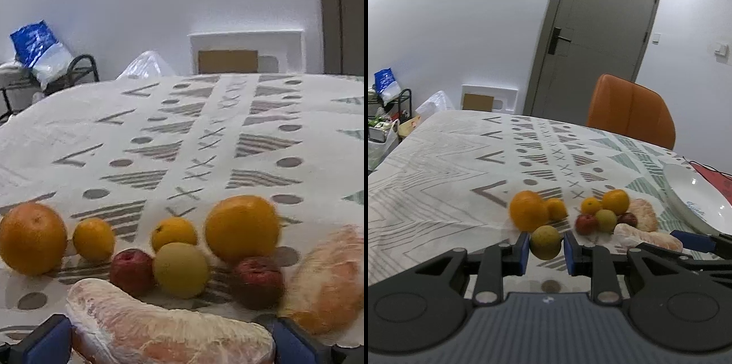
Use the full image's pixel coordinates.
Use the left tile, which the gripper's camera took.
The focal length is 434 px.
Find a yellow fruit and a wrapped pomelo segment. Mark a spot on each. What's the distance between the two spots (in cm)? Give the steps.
Yellow fruit: pixel (180, 269), depth ≈ 20.1 cm
Wrapped pomelo segment: pixel (173, 347), depth ≈ 11.1 cm
Offset in the image plane ≈ 1.1 cm
Depth offset = 20.1 - 11.1 = 9.0 cm
Total distance = √(offset in the image plane² + depth offset²) = √(1.1² + 9.0²) = 9.1 cm
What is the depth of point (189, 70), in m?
1.727
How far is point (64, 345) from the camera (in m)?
0.119
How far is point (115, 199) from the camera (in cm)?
28.2
